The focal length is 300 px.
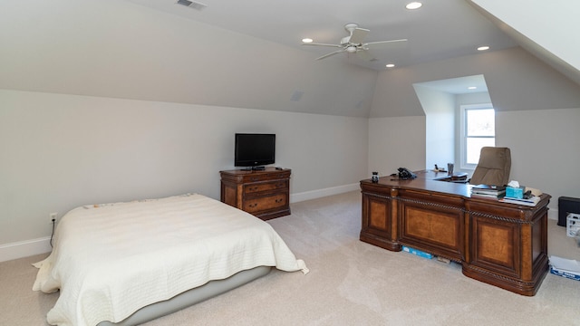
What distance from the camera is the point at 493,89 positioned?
17.1 feet

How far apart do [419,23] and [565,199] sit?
360cm

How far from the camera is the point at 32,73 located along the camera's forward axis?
11.0ft

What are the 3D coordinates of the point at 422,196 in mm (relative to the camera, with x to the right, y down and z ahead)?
(1513, 387, 3379)

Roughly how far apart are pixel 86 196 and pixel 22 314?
1.83 metres

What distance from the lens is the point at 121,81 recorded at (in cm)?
387

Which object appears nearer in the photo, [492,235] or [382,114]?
[492,235]

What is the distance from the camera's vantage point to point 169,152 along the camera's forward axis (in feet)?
15.0

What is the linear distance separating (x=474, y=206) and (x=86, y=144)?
4614 mm

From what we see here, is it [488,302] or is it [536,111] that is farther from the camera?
[536,111]

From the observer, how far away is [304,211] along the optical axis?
5.55 meters

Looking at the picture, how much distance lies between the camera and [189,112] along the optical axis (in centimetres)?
477

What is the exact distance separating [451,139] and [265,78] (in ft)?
17.4

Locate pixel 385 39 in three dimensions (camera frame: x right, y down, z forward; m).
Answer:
(1.34, -1.73, 4.15)

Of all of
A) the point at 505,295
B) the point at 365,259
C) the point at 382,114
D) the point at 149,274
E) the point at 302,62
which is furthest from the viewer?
the point at 382,114

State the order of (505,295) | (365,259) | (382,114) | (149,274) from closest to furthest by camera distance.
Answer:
1. (149,274)
2. (505,295)
3. (365,259)
4. (382,114)

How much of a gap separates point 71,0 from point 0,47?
94 cm

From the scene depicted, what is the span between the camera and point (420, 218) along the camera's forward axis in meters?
3.43

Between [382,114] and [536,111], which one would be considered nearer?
[536,111]

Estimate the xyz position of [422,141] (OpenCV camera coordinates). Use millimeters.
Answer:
(3067, -492, 6848)

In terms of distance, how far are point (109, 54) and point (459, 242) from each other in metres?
4.46

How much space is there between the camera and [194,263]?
2.43 meters

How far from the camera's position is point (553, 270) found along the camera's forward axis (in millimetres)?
2994
